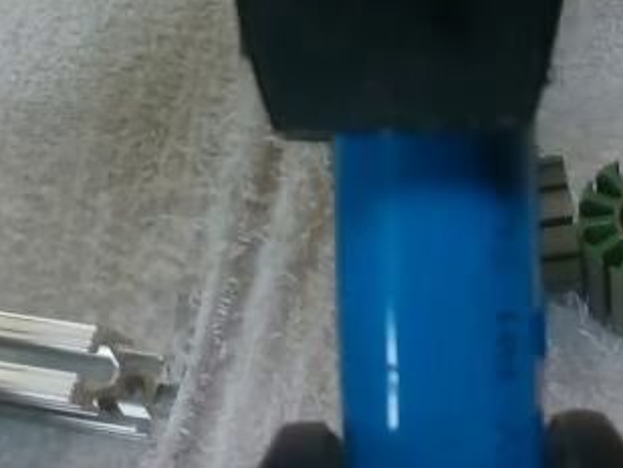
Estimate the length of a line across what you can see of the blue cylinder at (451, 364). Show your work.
Actual span ≈ 1.8 cm
Edges: (341, 367), (538, 363)
Span in the image = √((538 − 341)² + (367 − 363)²) = 197 px
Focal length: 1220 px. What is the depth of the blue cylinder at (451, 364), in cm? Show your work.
Depth = focal length × actual span ÷ span in the image = 1220 × 1.8 ÷ 197 = 11.1 cm
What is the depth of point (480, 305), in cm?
10.9
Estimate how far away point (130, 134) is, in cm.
43.0
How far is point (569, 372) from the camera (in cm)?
35.4
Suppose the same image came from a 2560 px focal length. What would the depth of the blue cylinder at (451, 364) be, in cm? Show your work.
Depth = focal length × actual span ÷ span in the image = 2560 × 1.8 ÷ 197 = 23.4 cm
